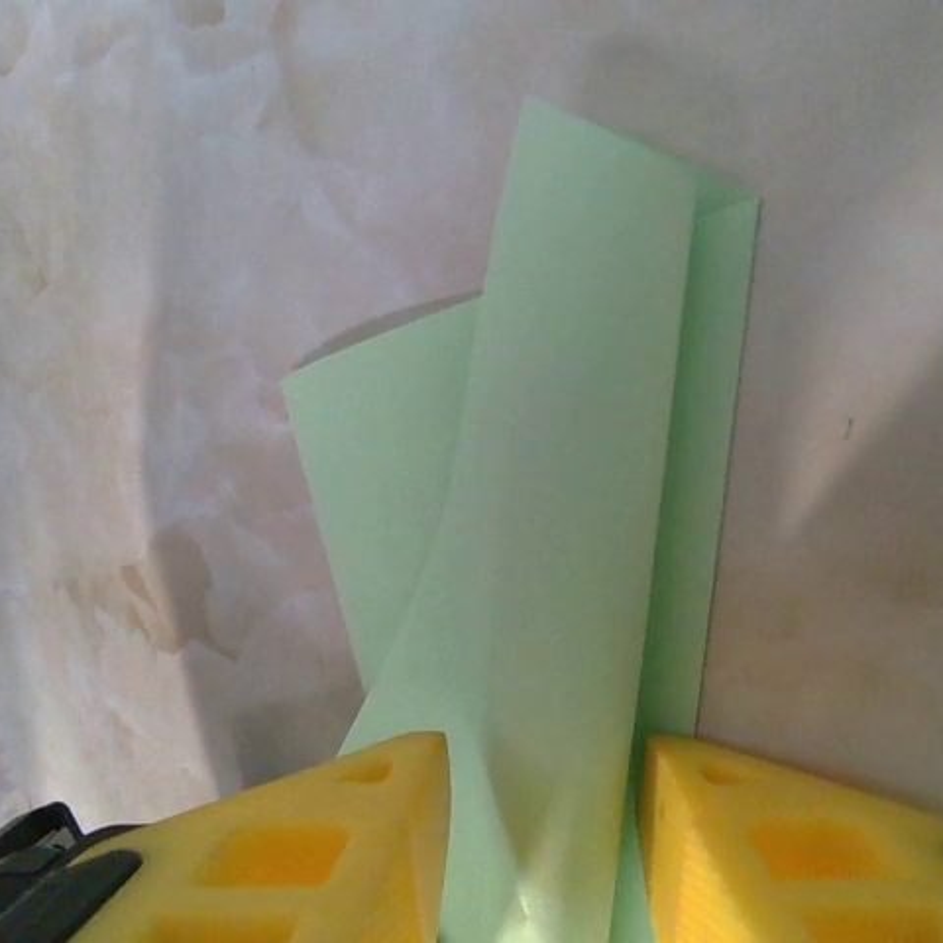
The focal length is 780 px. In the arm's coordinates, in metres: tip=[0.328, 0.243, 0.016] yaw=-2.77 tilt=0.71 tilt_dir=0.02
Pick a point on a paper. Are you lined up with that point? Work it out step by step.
Paper: pixel (517, 452)
Spot straight below the gripper: (555, 771)
Error right in the image ≈ -0.006 m
Error up in the image ≈ 0.039 m
Image right, in the arm's axes = (cos(yaw), sin(yaw)) = (cos(-2.77), sin(-2.77)) = (-0.932, -0.363)
Image up, in the arm's axes = (-sin(yaw), cos(yaw)) = (0.363, -0.932)
Move = error right × image right + error up × image up = -0.006 × (-0.932, -0.363) + 0.039 × (0.363, -0.932) = (0.020, -0.034) m
Target = tip + move = (0.328, 0.243) + (0.020, -0.034) = (0.348, 0.209) m
Length of the move = √(0.020² + (-0.034)²) = 0.039 m
Lined up (within 0.02 m)? 0.039 ≥ 0.02, so no
